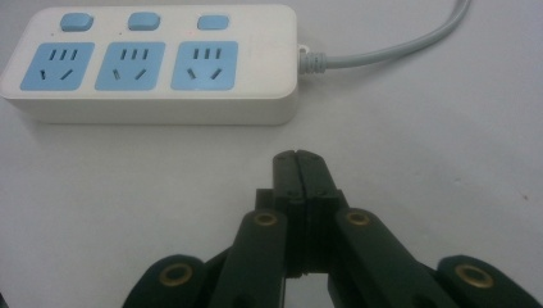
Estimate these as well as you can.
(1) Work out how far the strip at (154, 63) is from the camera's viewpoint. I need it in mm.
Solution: I'd say 154 millimetres.
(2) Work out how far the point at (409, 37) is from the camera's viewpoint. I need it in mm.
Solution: I'd say 193 millimetres.
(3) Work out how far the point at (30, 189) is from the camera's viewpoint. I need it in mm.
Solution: I'd say 159 millimetres.
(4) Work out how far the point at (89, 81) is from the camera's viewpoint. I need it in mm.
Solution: I'd say 150 millimetres.
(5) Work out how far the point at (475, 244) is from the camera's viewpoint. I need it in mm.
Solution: I'd say 141 millimetres.
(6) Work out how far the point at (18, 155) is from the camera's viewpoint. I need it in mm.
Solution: I'd say 167 millimetres.
